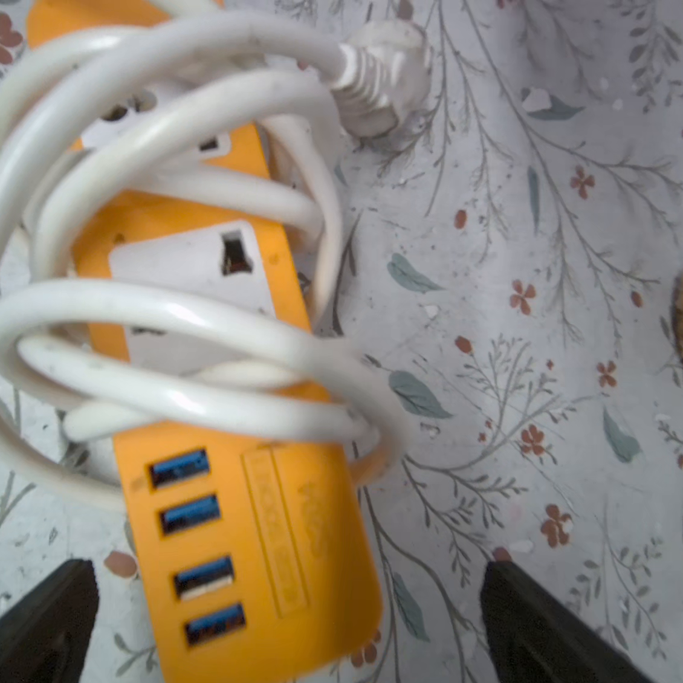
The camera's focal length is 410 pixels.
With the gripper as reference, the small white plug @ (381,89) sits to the right.
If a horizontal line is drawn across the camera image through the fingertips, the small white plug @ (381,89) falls above it.
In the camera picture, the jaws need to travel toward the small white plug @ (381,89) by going up.
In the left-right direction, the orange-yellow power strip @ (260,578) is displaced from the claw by 0.007 m left.
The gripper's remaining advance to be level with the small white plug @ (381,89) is 0.086 m.
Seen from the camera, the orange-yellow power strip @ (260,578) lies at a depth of 0.088 m.
